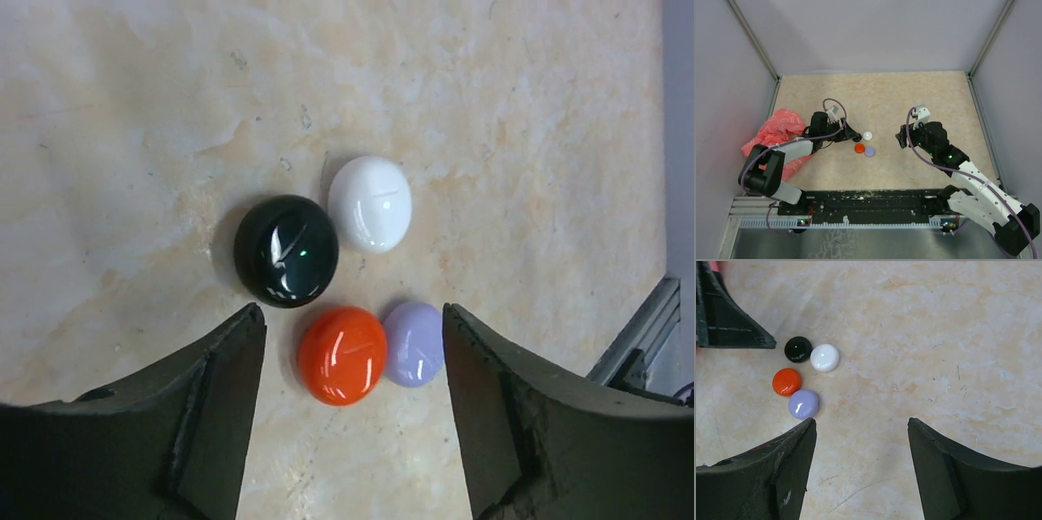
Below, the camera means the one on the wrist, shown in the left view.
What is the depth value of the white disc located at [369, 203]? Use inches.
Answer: 7.9 in
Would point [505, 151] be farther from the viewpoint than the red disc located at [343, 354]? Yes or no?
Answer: yes
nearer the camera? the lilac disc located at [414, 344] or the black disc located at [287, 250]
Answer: the black disc
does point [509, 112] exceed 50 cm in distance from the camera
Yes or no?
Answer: no
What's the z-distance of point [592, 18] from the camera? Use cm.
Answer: 40.2 cm
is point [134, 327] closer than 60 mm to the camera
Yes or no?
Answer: no
